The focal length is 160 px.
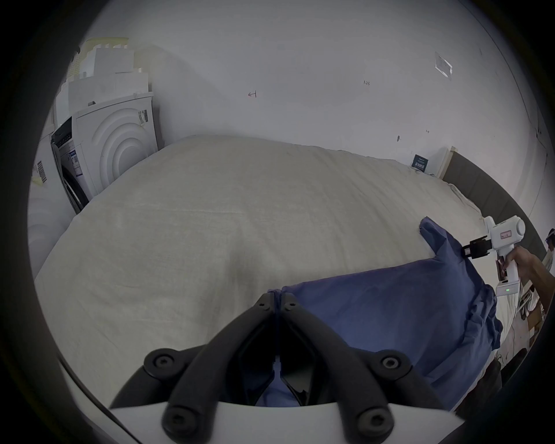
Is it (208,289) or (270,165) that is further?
(270,165)

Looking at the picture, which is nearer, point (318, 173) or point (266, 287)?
point (266, 287)

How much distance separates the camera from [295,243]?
0.894 feet

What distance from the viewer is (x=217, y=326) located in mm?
163

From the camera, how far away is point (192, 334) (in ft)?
0.486

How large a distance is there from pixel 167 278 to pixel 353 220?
0.367 m

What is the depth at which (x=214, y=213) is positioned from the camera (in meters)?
0.306

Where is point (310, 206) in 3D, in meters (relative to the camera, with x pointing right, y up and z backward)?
(0.071, 0.036, -0.357)

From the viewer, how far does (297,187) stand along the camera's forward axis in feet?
1.367

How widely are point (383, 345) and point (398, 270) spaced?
13.2 centimetres

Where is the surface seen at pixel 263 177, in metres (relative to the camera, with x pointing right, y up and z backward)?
(-0.041, 0.124, -0.440)

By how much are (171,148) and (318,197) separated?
2.360 ft

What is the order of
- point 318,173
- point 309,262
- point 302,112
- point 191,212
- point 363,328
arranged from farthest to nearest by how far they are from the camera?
point 302,112 > point 318,173 > point 191,212 > point 309,262 > point 363,328

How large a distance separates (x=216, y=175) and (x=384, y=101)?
3.459 feet

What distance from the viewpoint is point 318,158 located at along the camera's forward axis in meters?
0.645

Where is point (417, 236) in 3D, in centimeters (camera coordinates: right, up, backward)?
(36.2, -3.5, -32.5)

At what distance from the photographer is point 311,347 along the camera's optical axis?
0.057 metres

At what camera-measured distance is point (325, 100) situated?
72.9cm

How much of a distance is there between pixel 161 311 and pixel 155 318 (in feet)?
0.042

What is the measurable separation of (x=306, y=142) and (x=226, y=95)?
54.5 cm

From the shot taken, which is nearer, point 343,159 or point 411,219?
point 411,219

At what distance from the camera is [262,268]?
0.758 feet

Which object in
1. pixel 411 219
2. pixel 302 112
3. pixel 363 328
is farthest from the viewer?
pixel 302 112
